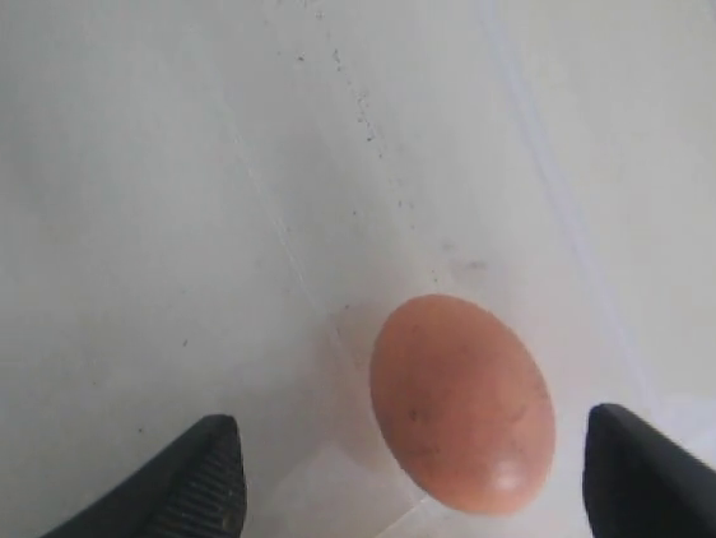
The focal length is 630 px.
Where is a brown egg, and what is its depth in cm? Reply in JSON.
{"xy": [461, 402], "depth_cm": 14.8}
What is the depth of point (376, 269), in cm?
19.1
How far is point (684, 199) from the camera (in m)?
0.27
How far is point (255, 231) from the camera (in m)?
0.17
